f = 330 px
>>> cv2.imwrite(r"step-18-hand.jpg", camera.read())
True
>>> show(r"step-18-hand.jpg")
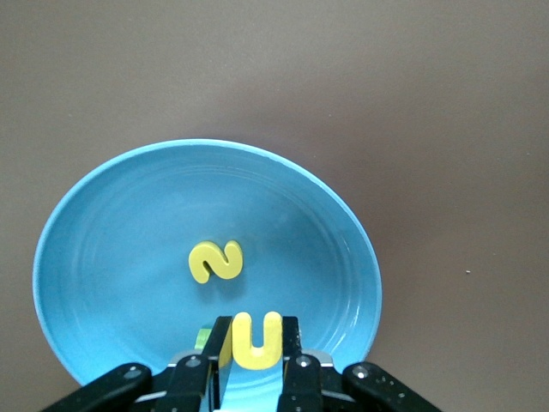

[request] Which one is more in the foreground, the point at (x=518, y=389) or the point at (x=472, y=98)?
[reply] The point at (x=472, y=98)
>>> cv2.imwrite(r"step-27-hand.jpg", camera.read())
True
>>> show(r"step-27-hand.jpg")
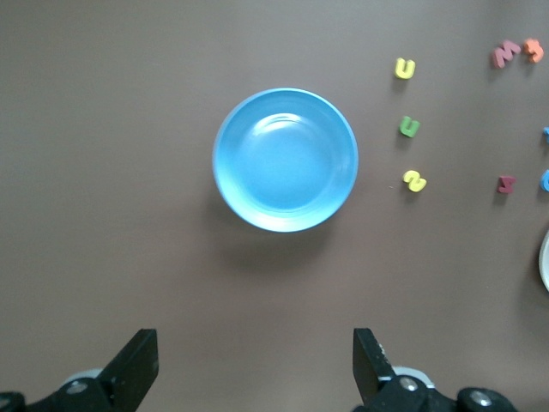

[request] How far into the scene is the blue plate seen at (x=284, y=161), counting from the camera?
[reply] 47.6 cm
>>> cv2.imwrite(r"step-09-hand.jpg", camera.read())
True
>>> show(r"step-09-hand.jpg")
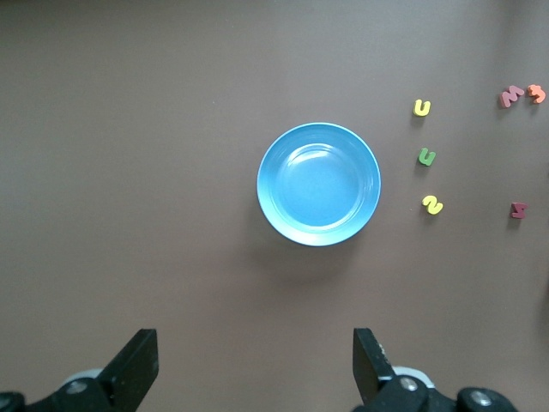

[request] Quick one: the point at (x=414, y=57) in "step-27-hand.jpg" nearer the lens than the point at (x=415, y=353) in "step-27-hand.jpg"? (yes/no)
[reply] Yes
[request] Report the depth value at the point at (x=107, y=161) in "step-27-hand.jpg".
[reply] 46.9 cm
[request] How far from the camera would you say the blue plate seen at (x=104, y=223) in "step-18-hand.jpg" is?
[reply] 18.5 cm
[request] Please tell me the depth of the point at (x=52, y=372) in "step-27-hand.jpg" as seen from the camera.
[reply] 53.8 cm
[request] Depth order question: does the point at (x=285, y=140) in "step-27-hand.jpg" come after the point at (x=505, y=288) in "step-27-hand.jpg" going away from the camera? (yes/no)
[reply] No
